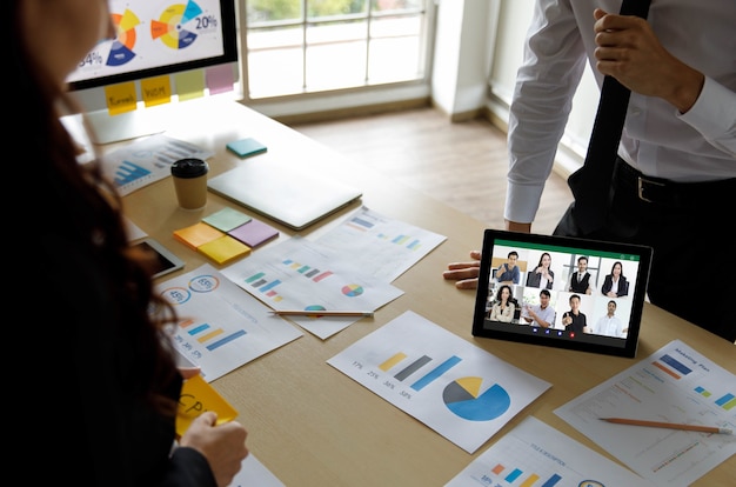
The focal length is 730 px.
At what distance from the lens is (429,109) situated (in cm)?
425

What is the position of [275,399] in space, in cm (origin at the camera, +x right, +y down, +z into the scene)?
(-15, 25, 115)

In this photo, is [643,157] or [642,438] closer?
[642,438]

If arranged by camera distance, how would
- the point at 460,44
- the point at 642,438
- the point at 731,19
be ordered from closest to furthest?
the point at 642,438, the point at 731,19, the point at 460,44

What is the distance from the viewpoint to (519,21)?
12.2ft

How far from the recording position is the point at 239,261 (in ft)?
4.86

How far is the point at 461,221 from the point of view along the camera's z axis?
165 cm

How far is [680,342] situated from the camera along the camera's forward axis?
132cm

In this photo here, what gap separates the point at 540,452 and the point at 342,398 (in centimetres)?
31

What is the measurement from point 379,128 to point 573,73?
244cm

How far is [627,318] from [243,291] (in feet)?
2.29

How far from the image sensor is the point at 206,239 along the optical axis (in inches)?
60.1

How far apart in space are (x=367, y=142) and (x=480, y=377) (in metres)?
2.75

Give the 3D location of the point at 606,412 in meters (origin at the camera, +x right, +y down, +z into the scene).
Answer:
(0.38, 0.27, 1.15)

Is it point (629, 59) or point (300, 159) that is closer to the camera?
point (629, 59)

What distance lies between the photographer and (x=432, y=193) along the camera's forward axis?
3.43 meters

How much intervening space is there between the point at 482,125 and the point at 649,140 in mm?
2670

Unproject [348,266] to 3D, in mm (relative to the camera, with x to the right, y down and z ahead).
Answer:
(-39, 46, 1472)

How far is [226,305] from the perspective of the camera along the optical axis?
4.44 ft

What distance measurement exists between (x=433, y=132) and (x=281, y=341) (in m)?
2.89

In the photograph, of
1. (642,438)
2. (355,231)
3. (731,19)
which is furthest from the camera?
(355,231)

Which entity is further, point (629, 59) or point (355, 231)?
point (355, 231)

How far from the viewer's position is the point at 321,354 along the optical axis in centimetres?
124
